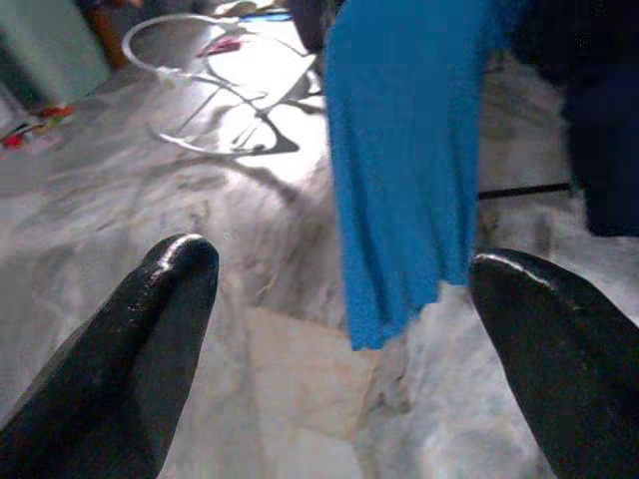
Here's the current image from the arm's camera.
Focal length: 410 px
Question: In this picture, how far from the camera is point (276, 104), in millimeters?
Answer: The depth is 1145 millimeters.

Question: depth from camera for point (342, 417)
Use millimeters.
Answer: 733 millimeters or so.

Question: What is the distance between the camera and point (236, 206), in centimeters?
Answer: About 115.4 centimeters.

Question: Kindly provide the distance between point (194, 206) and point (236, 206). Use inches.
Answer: About 5.2 inches.

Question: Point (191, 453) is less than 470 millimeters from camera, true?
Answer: no

